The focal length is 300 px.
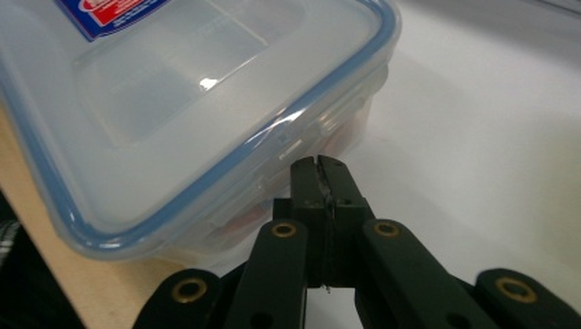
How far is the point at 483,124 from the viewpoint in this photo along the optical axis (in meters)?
0.152

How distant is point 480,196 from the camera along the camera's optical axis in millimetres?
137

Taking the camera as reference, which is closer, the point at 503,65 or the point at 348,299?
the point at 348,299

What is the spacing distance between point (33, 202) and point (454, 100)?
24.7 centimetres

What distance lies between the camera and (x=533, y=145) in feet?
0.472

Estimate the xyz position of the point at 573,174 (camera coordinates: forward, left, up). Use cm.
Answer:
(13.6, -13.0, -0.5)

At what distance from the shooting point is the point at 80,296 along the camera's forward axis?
0.144 meters

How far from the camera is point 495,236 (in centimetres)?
12.9

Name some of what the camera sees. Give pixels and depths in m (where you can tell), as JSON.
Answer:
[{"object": "red-and-blue label", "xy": [113, 13]}, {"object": "white tabletop", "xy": [493, 158], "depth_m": 0.144}, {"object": "clear plastic food container", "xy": [171, 117]}]

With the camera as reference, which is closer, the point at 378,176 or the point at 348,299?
the point at 348,299

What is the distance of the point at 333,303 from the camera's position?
0.127 metres

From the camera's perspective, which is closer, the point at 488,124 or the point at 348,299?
the point at 348,299

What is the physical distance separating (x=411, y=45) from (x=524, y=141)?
81mm

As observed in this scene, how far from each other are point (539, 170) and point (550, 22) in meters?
0.099

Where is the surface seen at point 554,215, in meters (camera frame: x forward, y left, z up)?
(0.129, -0.116, -0.023)

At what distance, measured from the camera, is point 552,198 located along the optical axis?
133 millimetres

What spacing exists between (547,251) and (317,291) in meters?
0.098

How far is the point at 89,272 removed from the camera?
150 millimetres
